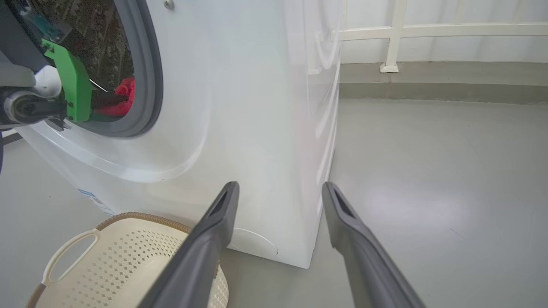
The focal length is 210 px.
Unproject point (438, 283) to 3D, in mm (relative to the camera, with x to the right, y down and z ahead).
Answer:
(285, 226, 343)

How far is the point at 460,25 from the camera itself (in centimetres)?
68.5

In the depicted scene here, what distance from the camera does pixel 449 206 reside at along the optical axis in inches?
17.74

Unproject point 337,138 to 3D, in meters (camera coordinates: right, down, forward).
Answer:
(0.217, -0.046, 0.691)

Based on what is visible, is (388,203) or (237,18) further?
(388,203)

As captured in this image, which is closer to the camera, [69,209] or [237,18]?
[237,18]

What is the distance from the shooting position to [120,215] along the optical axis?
15.98 inches

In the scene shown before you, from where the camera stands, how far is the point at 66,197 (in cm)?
71.1

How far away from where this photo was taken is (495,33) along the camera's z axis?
662mm

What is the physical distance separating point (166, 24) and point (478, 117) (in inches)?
35.80

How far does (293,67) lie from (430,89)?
844mm

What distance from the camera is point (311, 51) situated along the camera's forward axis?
0.194 metres

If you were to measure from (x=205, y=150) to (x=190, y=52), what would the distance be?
0.334ft

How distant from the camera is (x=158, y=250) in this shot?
18.00 inches

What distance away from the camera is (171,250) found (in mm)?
439

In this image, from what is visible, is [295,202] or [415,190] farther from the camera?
[415,190]

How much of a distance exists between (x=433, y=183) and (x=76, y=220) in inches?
39.63
